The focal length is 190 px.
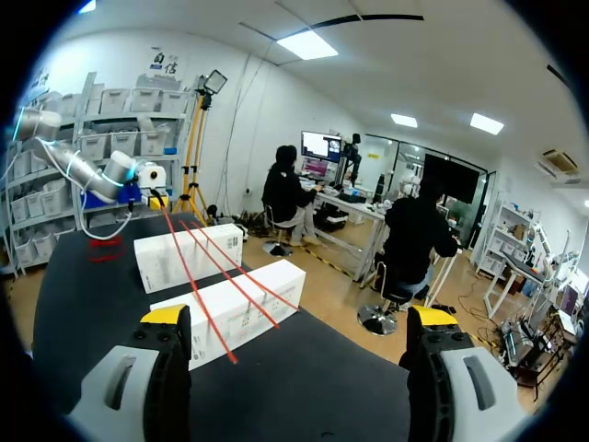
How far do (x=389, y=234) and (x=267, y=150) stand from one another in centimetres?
247.8

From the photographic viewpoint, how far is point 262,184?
3.225 metres

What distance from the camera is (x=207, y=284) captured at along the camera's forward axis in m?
0.421

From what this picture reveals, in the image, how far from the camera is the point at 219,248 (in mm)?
406

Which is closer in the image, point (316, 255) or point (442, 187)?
point (442, 187)

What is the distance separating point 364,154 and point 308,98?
3.083 meters

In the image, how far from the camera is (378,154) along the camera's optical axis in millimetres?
5354

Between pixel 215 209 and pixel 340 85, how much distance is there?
10.155 feet

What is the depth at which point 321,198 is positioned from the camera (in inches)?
79.52

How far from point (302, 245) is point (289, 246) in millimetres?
176

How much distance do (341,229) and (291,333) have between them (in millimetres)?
3288

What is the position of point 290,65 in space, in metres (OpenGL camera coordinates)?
(-0.150, 2.619, -2.400)

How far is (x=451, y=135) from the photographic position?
3.108 metres

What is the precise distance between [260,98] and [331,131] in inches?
82.91

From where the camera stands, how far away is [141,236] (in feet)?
1.706

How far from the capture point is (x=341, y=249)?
8.690ft

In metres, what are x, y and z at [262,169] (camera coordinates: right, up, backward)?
(-0.612, 0.920, -3.110)

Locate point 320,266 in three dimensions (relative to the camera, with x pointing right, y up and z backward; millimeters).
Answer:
(236, -461, -2119)

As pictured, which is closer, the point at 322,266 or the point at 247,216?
the point at 322,266

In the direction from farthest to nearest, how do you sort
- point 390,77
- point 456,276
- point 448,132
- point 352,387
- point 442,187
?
1. point 448,132
2. point 456,276
3. point 390,77
4. point 442,187
5. point 352,387

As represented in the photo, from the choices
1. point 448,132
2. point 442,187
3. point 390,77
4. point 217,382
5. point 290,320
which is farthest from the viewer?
point 448,132

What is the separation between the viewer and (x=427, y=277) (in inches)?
50.31

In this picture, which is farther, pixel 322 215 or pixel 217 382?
pixel 322 215
